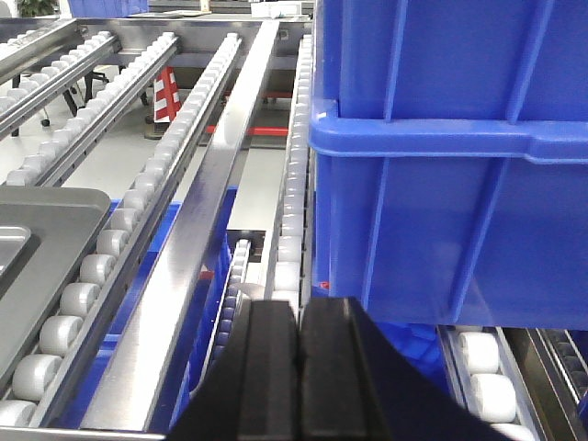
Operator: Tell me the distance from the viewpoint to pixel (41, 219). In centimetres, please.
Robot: 44.3
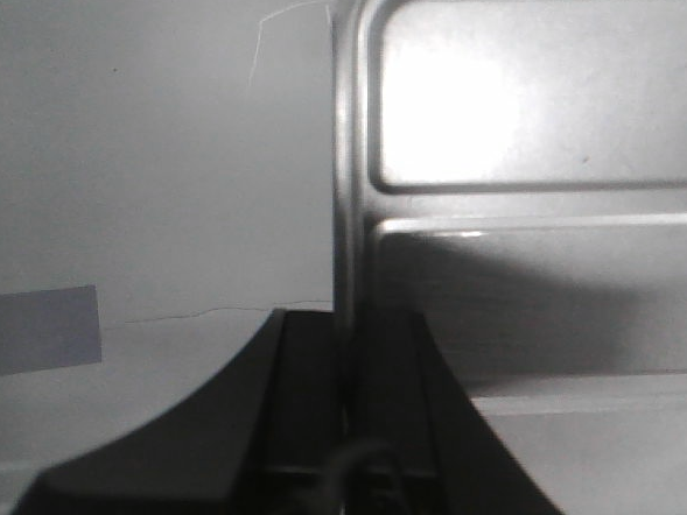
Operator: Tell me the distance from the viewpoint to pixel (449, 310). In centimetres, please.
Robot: 13.1
